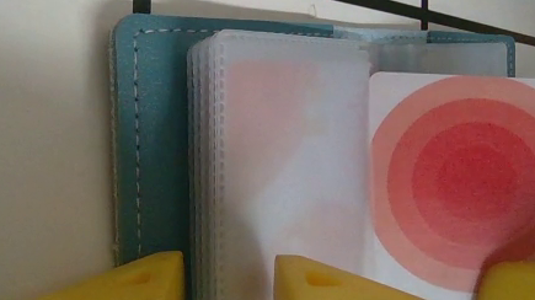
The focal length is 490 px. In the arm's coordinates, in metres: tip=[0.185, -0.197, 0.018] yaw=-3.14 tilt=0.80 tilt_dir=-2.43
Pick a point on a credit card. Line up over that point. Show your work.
Credit card: pixel (482, 183)
Going straight down, the gripper lands at: (227, 278)
Gap right in the image: about 0.060 m
Gap up in the image: about 0.016 m
Image right, in the arm's axes = (cos(yaw), sin(yaw)) = (cos(-3.14), sin(-3.14)) = (-1.000, -0.002)
Image up, in the arm's axes = (-sin(yaw), cos(yaw)) = (0.002, -1.000)
Move = gap right * image right + gap up * image up = 0.060 * (-1.000, -0.002) + 0.016 * (0.002, -1.000) = (-0.060, -0.016) m
Goal = tip + move = (0.185, -0.197) + (-0.060, -0.016) = (0.125, -0.213) m
Distance to move = sqrt((-0.060)^2 + (-0.016)^2) = 0.062 m
Lined up already (within 0.02 m)? 0.062 >= 0.02, so no
